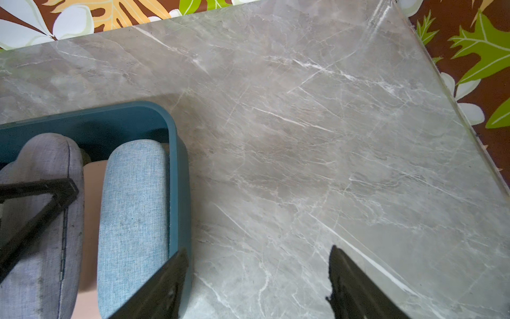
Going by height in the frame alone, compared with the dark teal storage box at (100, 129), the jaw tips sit lower.
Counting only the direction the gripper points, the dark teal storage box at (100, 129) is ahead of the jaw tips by 158 millimetres.
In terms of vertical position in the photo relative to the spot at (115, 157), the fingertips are further down.
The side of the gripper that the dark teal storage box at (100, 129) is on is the left.
